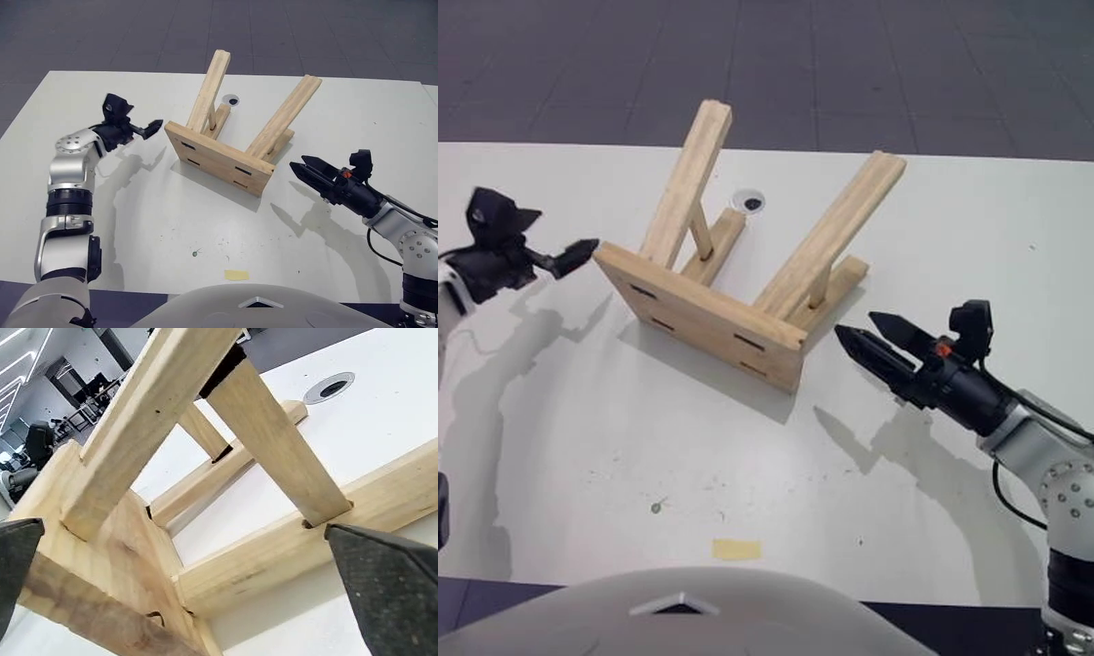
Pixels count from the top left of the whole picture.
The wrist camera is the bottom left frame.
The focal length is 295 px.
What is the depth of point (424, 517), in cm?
16.4
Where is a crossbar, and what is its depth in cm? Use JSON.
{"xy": [277, 443], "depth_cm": 14.5}
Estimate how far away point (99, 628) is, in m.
0.12
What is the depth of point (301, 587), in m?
0.18
